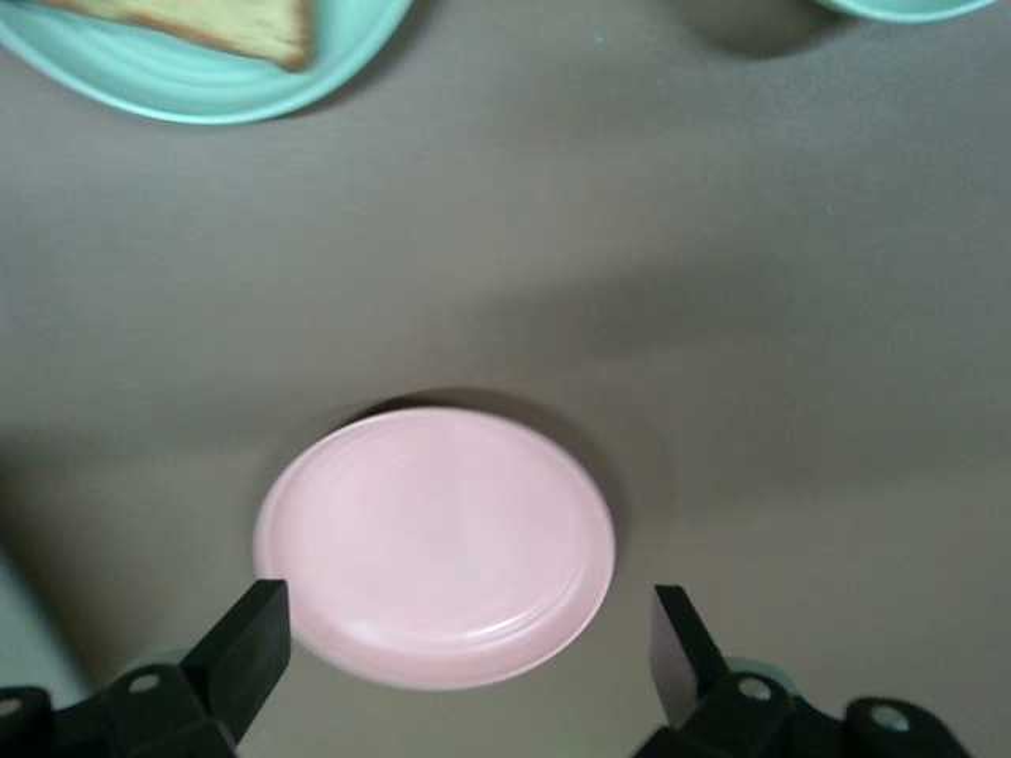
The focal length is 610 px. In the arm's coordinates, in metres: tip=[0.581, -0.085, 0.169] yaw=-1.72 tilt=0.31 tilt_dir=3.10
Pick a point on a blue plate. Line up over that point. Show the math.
Blue plate: at (146, 71)
Spot straight below the gripper: (478, 379)
Gap right in the image ≈ -0.130 m
Gap up in the image ≈ 0.146 m
Image right, in the arm's axes = (cos(yaw), sin(yaw)) = (cos(-1.72), sin(-1.72)) = (-0.149, -0.989)
Image up, in the arm's axes = (-sin(yaw), cos(yaw)) = (0.989, -0.149)
Move = gap right * image right + gap up * image up = -0.130 * (-0.149, -0.989) + 0.146 * (0.989, -0.149) = (0.164, 0.107) m
Target = tip + move = (0.581, -0.085) + (0.164, 0.107) = (0.745, 0.022) m
Distance to move = sqrt(0.164^2 + 0.107^2) = 0.196 m
Lined up already (within 0.02 m)? 0.196 >= 0.02, so no
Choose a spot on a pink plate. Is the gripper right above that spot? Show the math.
Pink plate: at (439, 540)
Spot straight below the gripper: (478, 379)
Gap right in the image ≈ -0.027 m
Gap up in the image ≈ -0.104 m
Image right, in the arm's axes = (cos(yaw), sin(yaw)) = (cos(-1.72), sin(-1.72)) = (-0.149, -0.989)
Image up, in the arm's axes = (-sin(yaw), cos(yaw)) = (0.989, -0.149)
Move = gap right * image right + gap up * image up = -0.027 * (-0.149, -0.989) + (-0.104) * (0.989, -0.149) = (-0.099, 0.042) m
Target = tip + move = (0.581, -0.085) + (-0.099, 0.042) = (0.482, -0.043) m
Distance to move = sqrt((-0.099)^2 + 0.042^2) = 0.108 m
Lined up (within 0.02 m)? 0.108 >= 0.02, so no
